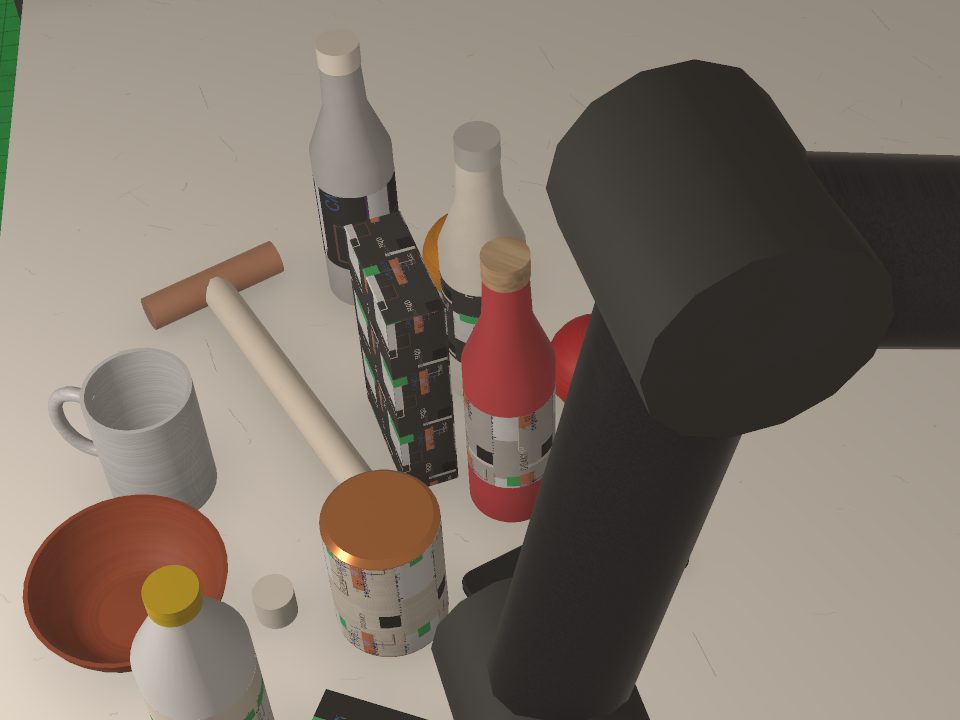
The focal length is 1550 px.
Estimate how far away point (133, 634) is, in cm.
101.0
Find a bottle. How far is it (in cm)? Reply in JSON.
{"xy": [507, 388], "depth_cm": 95.7}
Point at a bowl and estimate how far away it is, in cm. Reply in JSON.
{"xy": [111, 572], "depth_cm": 103.9}
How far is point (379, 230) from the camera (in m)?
1.00
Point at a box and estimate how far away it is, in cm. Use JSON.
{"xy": [403, 347], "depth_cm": 96.9}
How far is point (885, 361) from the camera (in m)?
1.15
